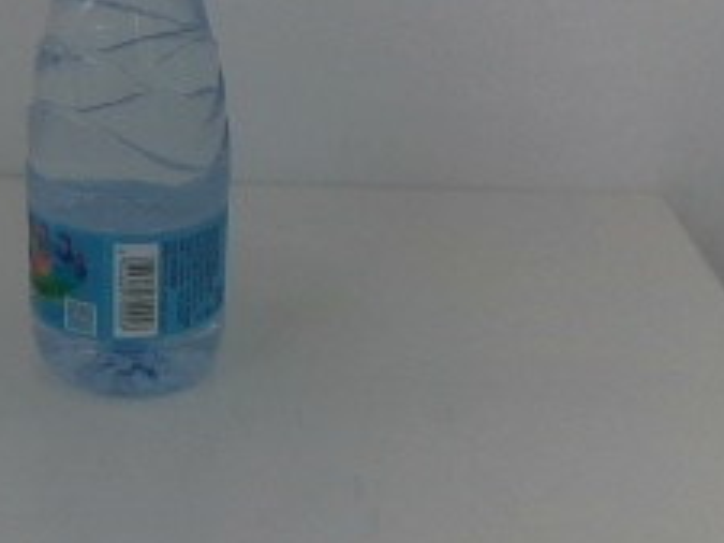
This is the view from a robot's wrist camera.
Question: Checking: how far is the spot at (175, 97) from the spot at (297, 506) (millimetres)?
Answer: 128 millimetres

Question: I'd like the distance from the camera to the spot at (706, 239). (Unit: millimetres)
Answer: 681 millimetres

Question: Tell me the distance from the viewpoint to the spot at (156, 40). (Unit: millimetres)
Answer: 433 millimetres

Question: Is it the spot at (629, 91) or the spot at (88, 17) that's closer to the camera?
Answer: the spot at (88, 17)

Question: Estimate the true distance between the spot at (629, 91) and the spot at (62, 187). (Unit: millimetres)
Answer: 289 millimetres

Question: Say the depth of the spot at (297, 506). (Unit: millimetres)
Answer: 427 millimetres

Question: How far away does the spot at (62, 187) sit from the point where this was shot (millimetres)?
Answer: 444 millimetres

